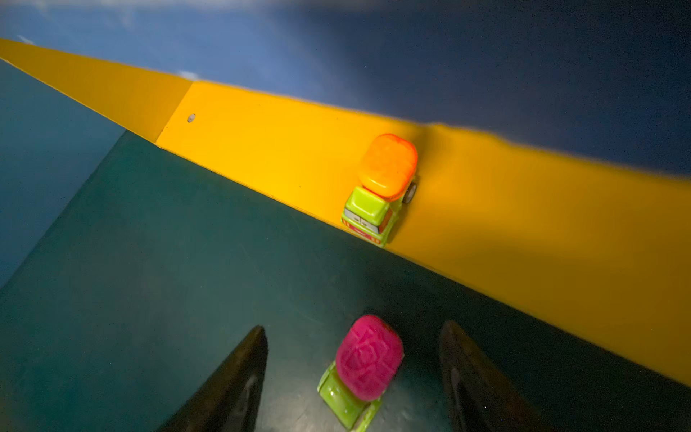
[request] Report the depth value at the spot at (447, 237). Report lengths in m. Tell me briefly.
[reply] 0.134 m from the camera.
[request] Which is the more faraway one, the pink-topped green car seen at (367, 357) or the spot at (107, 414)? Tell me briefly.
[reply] Farther: the spot at (107, 414)
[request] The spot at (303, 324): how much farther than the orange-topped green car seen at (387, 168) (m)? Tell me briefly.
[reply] It's 0.031 m deeper.
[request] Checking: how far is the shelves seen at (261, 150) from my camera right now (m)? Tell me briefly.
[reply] Somewhere near 0.199 m.
